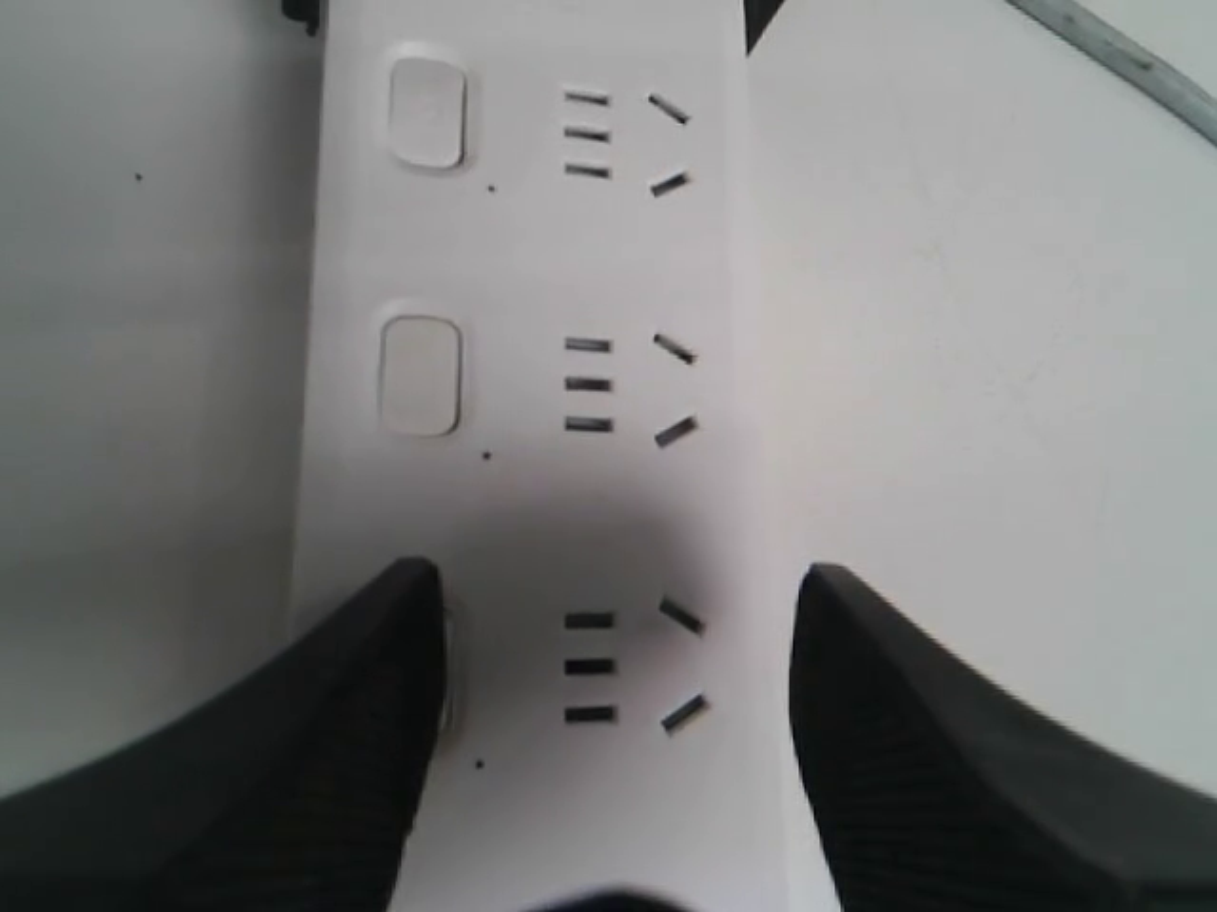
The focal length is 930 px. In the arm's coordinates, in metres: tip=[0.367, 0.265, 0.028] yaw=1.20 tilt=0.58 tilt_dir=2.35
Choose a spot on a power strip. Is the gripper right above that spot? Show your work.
Power strip: pixel (521, 422)
Spot straight below the gripper: (586, 667)
Error right in the picture ≈ -0.011 m
Error up in the picture ≈ 0.036 m
Picture right, in the arm's axes = (cos(yaw), sin(yaw)) = (cos(1.20), sin(1.20)) = (0.362, 0.932)
Picture up, in the arm's axes = (-sin(yaw), cos(yaw)) = (-0.932, 0.362)
Move = error right × picture right + error up × picture up = -0.011 × (0.362, 0.932) + 0.036 × (-0.932, 0.362) = (-0.038, 0.003) m
Goal = tip + move = (0.367, 0.265) + (-0.038, 0.003) = (0.329, 0.268) m
Length of the move = √((-0.038)² + 0.003²) = 0.038 m
Lined up (within 0.02 m)? 0.038 ≥ 0.02, so no
